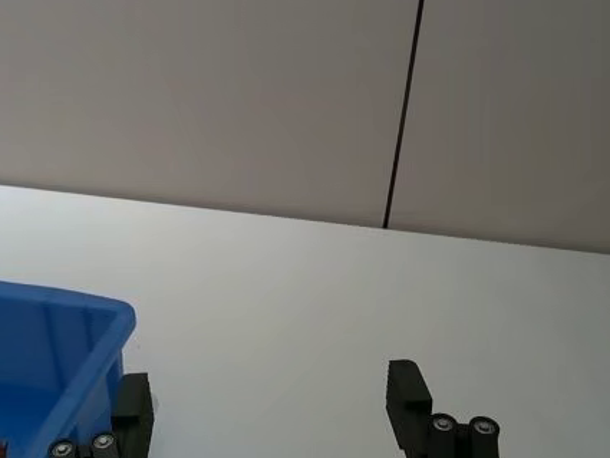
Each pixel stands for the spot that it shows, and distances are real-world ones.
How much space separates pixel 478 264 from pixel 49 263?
362 millimetres

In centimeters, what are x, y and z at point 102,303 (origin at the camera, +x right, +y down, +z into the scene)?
(-11.0, 4.1, 29.8)

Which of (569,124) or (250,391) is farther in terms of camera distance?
(569,124)

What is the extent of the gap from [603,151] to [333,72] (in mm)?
235

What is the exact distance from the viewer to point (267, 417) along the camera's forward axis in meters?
0.336

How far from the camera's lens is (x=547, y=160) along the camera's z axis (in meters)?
0.506

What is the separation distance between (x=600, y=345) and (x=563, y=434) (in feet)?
0.331

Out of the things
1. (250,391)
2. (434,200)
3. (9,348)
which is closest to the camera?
(9,348)

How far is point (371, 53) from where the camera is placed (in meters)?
0.480

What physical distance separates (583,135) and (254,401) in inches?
13.83

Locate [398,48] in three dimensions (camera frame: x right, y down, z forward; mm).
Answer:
(76, -149, 475)

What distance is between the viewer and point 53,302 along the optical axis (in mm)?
298

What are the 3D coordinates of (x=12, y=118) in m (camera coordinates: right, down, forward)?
(-0.291, -0.110, 0.537)

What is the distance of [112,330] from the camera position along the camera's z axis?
0.912ft

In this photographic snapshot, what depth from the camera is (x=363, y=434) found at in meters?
0.331

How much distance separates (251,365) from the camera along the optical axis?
0.373 meters

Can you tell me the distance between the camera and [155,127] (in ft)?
1.738

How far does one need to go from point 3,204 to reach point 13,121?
0.084 metres

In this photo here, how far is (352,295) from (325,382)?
0.324 ft

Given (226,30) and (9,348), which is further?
(226,30)

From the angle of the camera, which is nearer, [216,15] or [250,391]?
[250,391]

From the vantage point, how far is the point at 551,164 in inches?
19.96

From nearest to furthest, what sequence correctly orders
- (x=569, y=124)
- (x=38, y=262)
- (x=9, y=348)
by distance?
(x=9, y=348)
(x=38, y=262)
(x=569, y=124)
